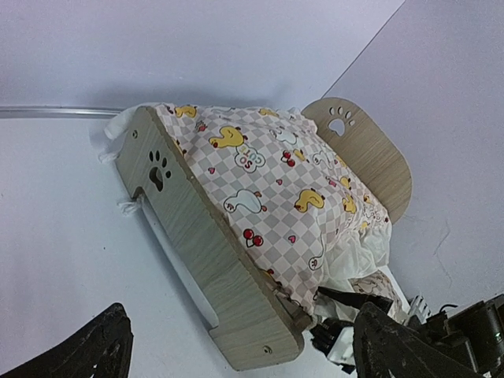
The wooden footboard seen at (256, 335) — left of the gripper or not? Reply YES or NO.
NO
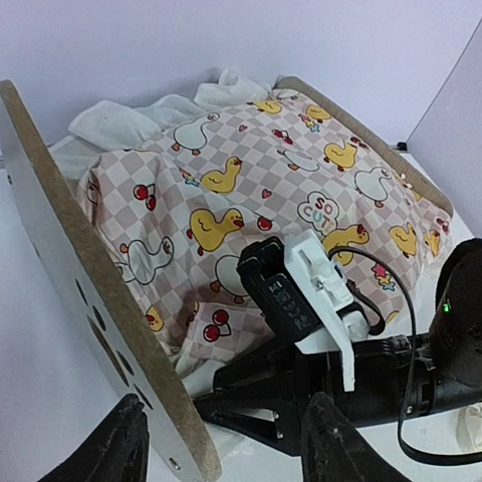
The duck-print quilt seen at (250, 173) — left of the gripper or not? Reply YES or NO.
NO
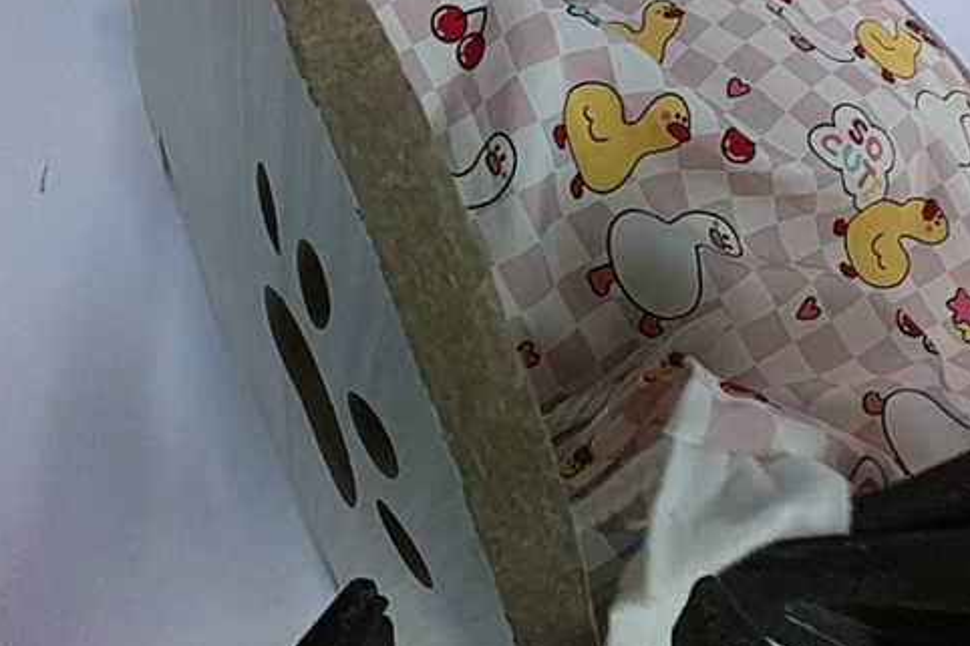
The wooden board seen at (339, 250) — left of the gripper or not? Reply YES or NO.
YES
